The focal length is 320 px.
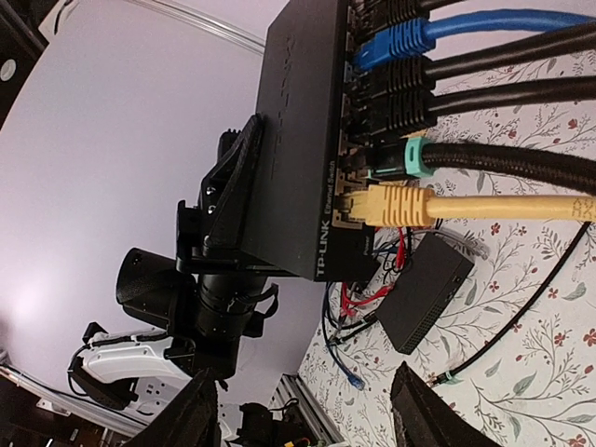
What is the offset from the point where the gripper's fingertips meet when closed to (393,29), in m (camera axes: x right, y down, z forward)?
(0.031, -0.119, 0.000)

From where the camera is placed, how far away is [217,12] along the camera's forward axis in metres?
0.651

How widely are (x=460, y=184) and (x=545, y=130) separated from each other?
166 millimetres

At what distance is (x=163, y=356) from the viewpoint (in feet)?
0.978

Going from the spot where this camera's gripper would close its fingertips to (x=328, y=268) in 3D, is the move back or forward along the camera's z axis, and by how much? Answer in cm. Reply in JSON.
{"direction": "forward", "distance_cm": 1.8}

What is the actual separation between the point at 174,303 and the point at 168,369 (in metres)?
0.118

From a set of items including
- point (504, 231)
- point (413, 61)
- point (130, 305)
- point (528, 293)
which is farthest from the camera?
point (504, 231)

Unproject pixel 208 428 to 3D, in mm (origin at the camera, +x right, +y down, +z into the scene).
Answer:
(-28, 63, 80)

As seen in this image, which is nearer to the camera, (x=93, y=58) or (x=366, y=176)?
(x=366, y=176)

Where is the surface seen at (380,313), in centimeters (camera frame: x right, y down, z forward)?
(12.9, 14.6, 48.2)

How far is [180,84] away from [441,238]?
0.656 m

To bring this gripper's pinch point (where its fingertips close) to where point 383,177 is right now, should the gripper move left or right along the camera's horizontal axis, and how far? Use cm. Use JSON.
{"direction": "right", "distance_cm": 2.6}

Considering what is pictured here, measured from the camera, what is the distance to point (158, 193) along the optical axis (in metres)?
0.670

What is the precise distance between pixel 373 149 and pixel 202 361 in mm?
265

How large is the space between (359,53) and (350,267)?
0.271 ft

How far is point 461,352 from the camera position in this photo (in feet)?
1.086

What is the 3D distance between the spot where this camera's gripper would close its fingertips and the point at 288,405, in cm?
64.6

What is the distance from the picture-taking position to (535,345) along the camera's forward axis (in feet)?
0.800

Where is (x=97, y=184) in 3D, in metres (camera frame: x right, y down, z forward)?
(-0.464, -0.085, 0.625)

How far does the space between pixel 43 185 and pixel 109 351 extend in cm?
50.9

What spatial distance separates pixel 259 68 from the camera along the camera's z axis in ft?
2.401

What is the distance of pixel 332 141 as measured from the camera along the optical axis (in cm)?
11.0

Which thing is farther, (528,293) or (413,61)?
(528,293)

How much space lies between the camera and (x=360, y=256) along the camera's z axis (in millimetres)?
116

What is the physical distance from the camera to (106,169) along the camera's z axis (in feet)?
2.072

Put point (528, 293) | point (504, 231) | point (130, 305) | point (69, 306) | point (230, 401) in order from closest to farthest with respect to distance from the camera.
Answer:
point (130, 305)
point (528, 293)
point (504, 231)
point (69, 306)
point (230, 401)
